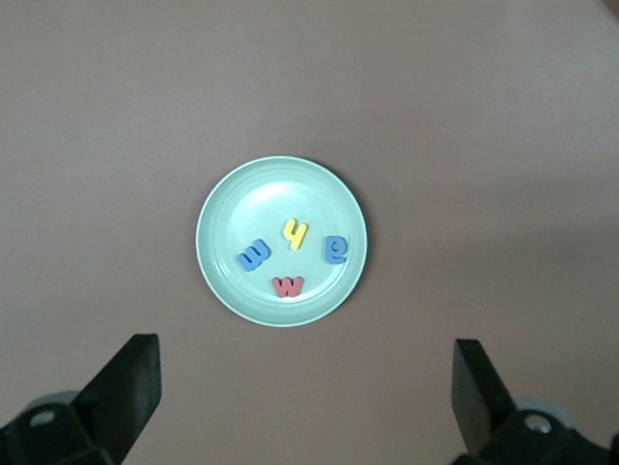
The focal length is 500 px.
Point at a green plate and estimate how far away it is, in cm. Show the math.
Pixel: (281, 244)
Endpoints: (221, 302), (342, 181)
Span in the image = √((342 − 221)² + (302 − 181)²) = 171 px
Physical span ≈ 19.9 cm
Distance = focal length × physical span ÷ span in the image = 500 × 19.9 ÷ 171 = 58.2 cm
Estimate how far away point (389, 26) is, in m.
0.591
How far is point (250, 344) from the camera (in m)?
0.608
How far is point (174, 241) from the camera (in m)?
0.606
